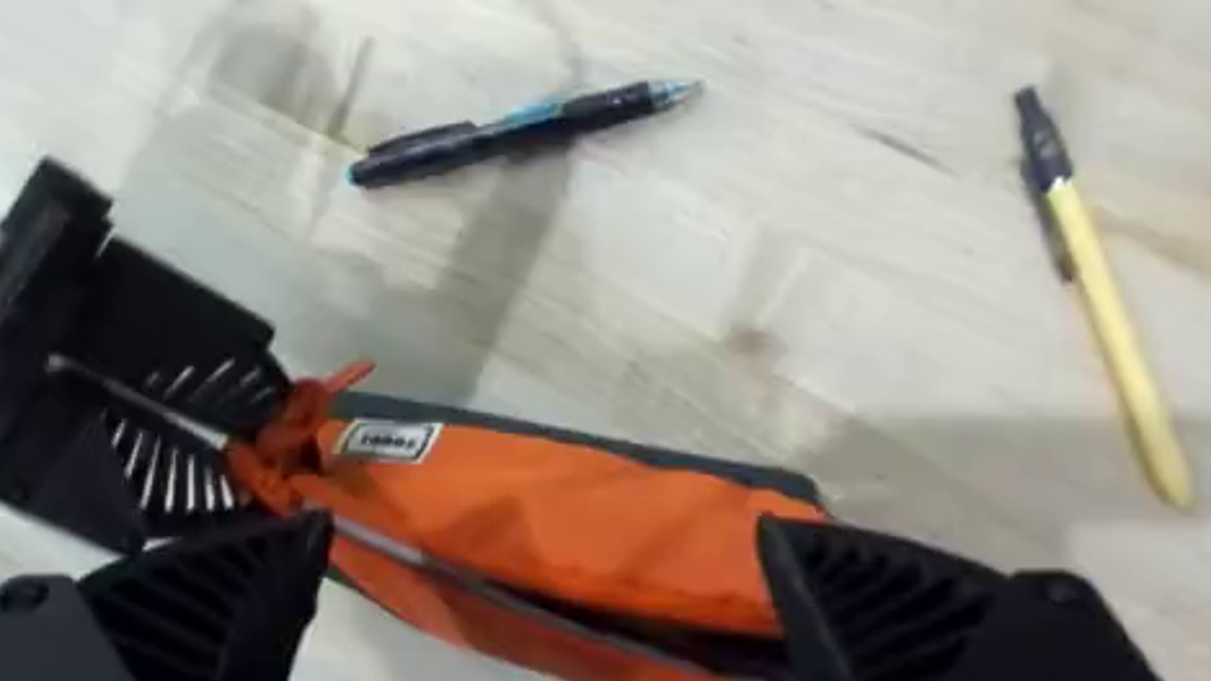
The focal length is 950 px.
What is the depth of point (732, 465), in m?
0.34
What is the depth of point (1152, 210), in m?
0.32
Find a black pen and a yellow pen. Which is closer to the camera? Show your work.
Black pen: pixel (512, 130), depth ≈ 37.2 cm
Yellow pen: pixel (1106, 297), depth ≈ 31.2 cm
Depths: 31.2 < 37.2
Closer: yellow pen
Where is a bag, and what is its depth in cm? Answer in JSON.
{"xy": [577, 527], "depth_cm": 29.0}
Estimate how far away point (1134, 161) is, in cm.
31.6
